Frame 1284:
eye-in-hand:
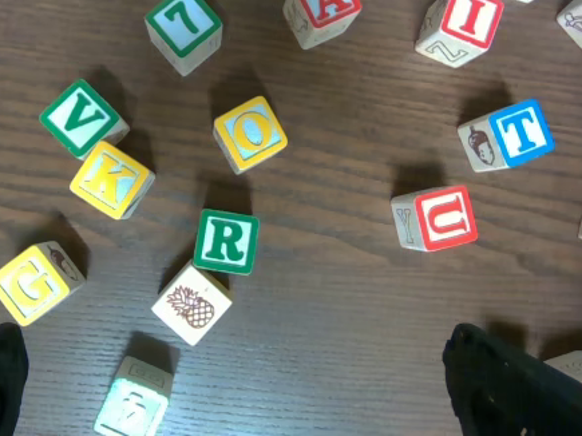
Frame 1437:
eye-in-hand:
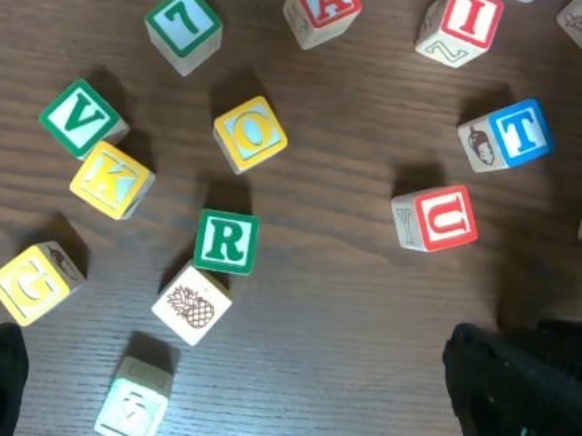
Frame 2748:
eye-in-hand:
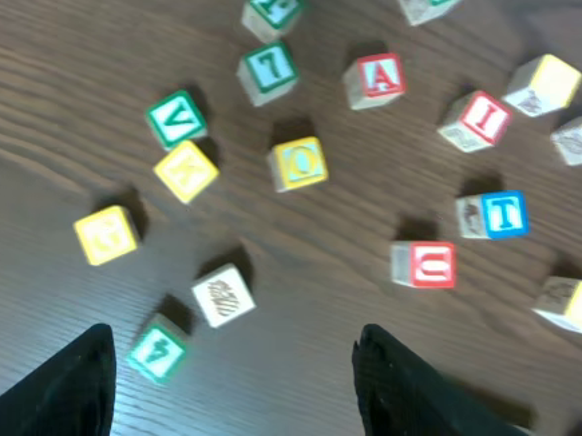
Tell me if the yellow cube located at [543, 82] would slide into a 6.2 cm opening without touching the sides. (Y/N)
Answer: Y
